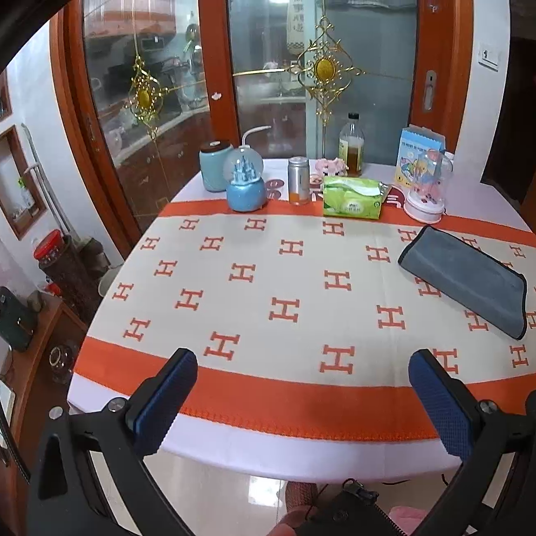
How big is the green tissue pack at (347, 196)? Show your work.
Physical size ≈ 13.5 cm
Edge pixels: (322, 194), (383, 200)
Apparent size = √((383 − 322)² + (200 − 194)²) = 61 px
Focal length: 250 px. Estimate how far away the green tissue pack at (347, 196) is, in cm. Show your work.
Depth = focal length × physical size / apparent size = 250 × 13.5 / 61 = 55.3 cm
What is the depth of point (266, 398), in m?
0.31
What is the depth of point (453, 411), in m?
0.07
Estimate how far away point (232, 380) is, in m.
0.33
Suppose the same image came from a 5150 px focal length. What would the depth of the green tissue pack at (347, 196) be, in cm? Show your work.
Depth = focal length × physical size / apparent size = 5150 × 13.5 / 61 = 1139.8 cm
